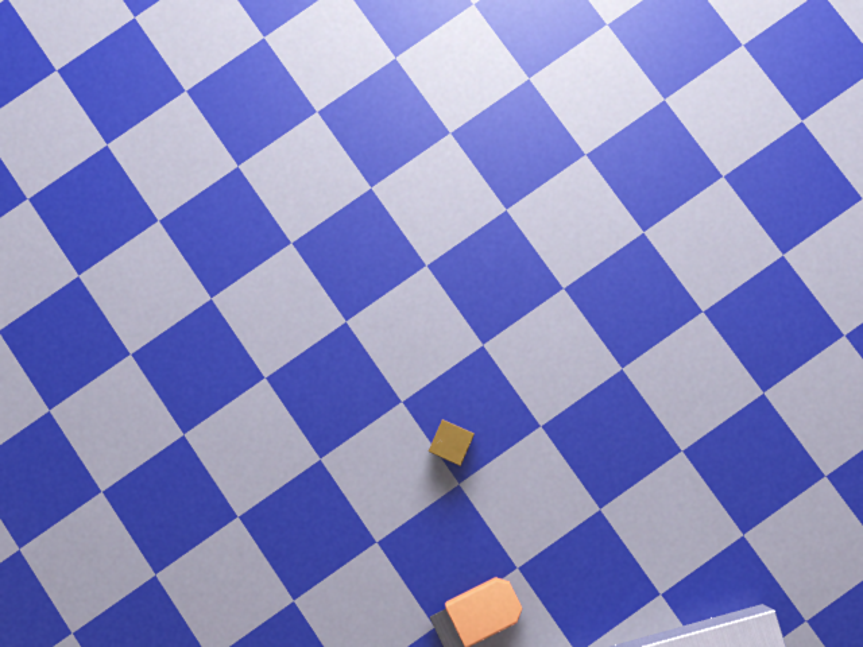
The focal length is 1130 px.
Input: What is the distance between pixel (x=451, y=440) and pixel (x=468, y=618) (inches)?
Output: 3.8
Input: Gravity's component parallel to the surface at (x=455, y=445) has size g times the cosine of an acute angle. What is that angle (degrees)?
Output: 90
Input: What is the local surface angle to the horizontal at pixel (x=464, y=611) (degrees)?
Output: 0
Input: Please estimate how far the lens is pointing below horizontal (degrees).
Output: 82
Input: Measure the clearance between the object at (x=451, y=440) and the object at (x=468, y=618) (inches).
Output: 2.5
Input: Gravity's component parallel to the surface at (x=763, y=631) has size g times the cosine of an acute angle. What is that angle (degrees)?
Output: 90
